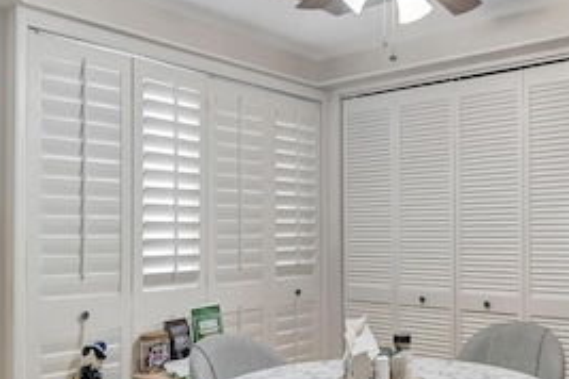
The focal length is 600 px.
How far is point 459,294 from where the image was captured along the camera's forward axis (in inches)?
127

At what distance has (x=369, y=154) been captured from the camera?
3.78 m

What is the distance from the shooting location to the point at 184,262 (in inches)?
125

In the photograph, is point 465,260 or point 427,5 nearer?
point 427,5

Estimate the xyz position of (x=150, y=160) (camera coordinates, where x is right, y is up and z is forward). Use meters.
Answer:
(-0.61, 0.12, 3.05)

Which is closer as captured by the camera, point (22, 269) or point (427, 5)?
point (427, 5)

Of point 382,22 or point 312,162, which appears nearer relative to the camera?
point 382,22

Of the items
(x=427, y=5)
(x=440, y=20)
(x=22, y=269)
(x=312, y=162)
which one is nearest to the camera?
(x=427, y=5)

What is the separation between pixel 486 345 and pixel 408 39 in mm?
1823

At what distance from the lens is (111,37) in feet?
9.65

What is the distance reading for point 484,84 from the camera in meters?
3.20

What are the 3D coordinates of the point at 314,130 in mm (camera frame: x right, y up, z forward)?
(220, 368, 3959)

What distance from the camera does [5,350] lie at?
2.56 m

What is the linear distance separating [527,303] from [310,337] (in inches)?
56.3

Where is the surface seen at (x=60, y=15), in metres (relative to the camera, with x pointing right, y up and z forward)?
(-0.89, 0.71, 2.78)

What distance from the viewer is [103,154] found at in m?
2.90

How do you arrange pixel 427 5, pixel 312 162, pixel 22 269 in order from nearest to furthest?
pixel 427 5
pixel 22 269
pixel 312 162

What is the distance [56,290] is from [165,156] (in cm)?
80

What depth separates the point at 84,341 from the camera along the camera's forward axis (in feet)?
9.10

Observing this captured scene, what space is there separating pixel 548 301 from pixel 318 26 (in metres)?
1.88

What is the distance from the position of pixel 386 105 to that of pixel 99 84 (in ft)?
5.37

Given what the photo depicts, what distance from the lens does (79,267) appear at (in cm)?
279

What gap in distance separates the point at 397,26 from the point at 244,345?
1.90 metres
